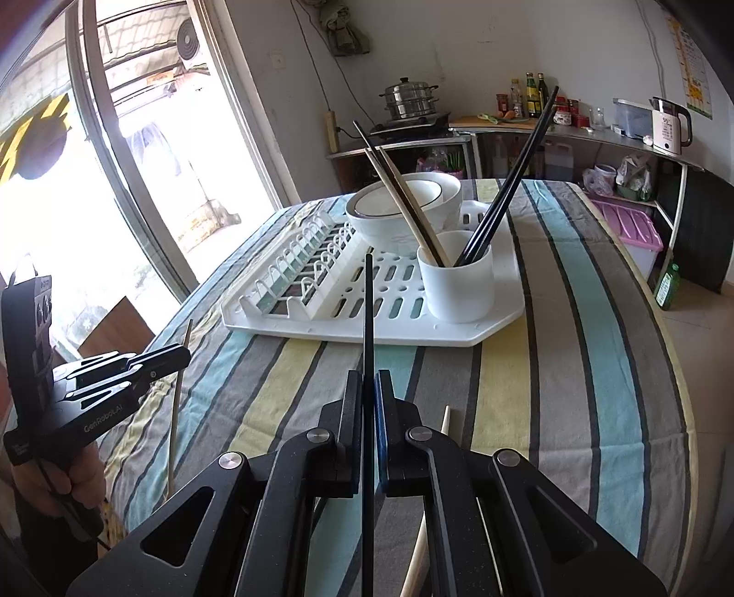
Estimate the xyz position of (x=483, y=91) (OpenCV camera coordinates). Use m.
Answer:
(0.625, -1.142, 1.065)

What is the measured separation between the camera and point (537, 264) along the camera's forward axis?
0.29m

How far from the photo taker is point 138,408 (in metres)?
0.13

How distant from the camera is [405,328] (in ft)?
0.86

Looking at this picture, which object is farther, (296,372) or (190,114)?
(190,114)

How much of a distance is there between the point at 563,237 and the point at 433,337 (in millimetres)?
257

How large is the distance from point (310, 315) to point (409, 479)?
26.3 centimetres

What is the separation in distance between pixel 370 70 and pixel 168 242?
56.66 inches

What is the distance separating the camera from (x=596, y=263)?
0.26 m

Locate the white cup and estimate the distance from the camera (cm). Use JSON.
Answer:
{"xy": [459, 290], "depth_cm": 22.4}

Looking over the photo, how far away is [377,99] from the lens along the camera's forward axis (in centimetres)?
136.2

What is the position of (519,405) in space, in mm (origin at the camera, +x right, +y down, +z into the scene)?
(118, 74, 185)

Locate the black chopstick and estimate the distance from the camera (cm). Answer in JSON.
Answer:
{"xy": [368, 312], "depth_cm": 15.2}

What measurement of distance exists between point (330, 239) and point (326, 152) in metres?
1.08

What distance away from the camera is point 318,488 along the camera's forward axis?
64mm

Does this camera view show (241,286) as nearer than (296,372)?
No

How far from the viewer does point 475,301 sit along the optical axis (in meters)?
0.23

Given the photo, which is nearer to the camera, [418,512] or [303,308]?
[418,512]

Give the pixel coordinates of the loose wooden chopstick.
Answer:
(443, 425)

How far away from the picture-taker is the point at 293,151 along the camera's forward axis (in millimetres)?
1145

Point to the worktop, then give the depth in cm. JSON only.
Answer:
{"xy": [574, 368], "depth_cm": 18.7}
